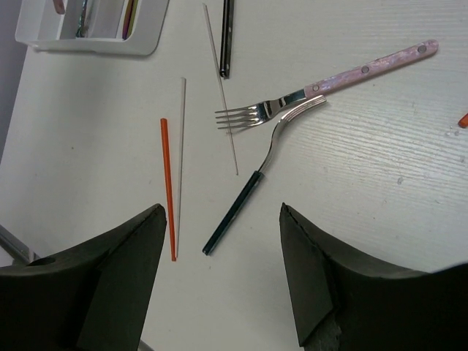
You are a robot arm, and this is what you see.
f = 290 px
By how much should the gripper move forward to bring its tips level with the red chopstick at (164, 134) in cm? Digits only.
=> 20.6
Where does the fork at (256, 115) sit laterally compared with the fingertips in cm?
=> 3.0 right
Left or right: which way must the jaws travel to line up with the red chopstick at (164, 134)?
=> left
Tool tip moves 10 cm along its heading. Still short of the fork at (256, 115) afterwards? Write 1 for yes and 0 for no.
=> 1
